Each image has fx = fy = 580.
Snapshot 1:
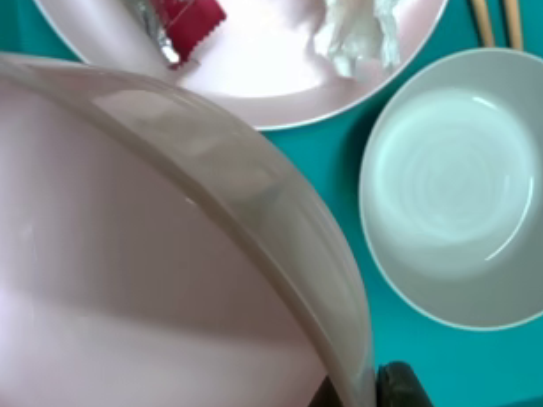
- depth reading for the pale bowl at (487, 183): 275 mm
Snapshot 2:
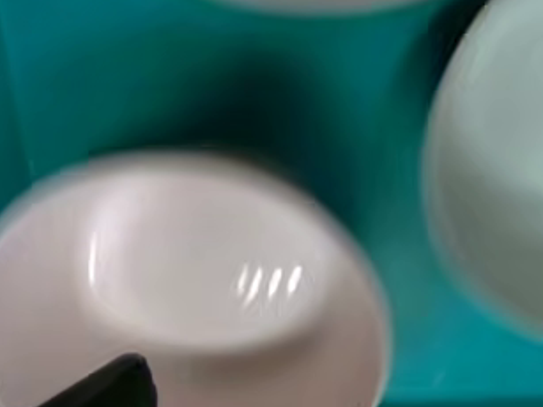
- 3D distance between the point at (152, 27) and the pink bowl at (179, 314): 101 mm
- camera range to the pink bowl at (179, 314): 221 mm
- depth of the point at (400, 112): 187 mm
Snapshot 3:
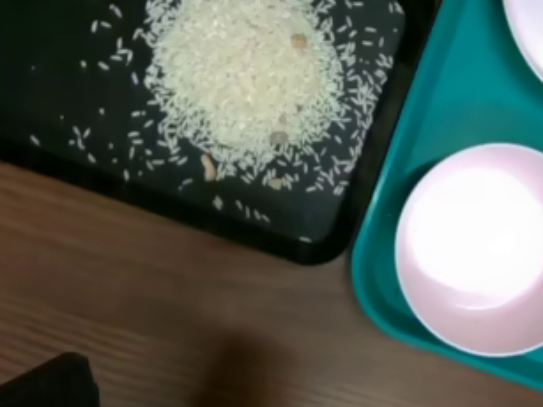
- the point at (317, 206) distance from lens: 359 mm
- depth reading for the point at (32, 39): 368 mm
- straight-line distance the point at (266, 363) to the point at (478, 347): 131 mm
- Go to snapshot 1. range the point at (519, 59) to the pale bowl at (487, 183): 69 mm
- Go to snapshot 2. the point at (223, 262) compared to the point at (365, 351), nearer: The point at (365, 351)
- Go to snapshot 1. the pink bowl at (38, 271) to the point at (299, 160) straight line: 153 mm
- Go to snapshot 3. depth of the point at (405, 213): 307 mm
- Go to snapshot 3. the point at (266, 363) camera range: 364 mm
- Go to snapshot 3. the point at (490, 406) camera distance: 356 mm
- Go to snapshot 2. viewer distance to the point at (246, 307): 217 mm
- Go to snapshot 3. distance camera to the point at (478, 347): 310 mm
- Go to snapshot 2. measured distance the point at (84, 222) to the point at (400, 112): 106 mm
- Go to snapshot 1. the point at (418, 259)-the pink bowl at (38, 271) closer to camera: The pink bowl at (38, 271)
